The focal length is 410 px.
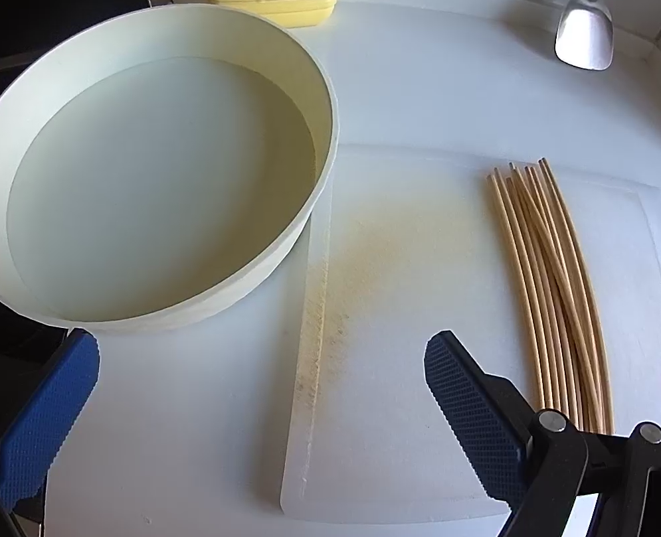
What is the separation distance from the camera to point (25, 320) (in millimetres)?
252

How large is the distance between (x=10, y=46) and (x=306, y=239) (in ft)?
1.53

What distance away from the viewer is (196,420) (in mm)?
238

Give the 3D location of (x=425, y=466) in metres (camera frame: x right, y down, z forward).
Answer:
(0.063, 0.125, 0.232)

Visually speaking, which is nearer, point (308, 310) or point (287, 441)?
point (287, 441)

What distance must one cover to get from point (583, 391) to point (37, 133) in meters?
0.50

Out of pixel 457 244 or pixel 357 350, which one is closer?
pixel 357 350

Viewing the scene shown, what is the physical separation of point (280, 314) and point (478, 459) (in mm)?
198

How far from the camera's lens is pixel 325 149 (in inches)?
10.20

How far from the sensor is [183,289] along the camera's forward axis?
0.25 metres

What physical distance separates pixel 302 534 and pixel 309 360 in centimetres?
11.5

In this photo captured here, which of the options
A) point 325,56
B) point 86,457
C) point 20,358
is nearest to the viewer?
point 86,457

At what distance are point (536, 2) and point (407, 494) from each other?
55.8 cm

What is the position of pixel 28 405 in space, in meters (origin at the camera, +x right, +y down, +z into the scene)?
(-0.060, 0.031, 0.063)

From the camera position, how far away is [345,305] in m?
0.27

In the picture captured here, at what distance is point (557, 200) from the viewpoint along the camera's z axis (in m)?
0.30

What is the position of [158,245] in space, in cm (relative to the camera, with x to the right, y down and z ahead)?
(-11.7, -1.4, 26.0)

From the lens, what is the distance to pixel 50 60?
0.26 meters

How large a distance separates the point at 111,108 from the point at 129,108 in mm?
18

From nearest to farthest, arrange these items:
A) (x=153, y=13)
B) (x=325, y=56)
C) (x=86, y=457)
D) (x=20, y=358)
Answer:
(x=86, y=457)
(x=20, y=358)
(x=153, y=13)
(x=325, y=56)

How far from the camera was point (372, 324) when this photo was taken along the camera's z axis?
26.3cm

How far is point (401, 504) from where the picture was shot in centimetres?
22.2
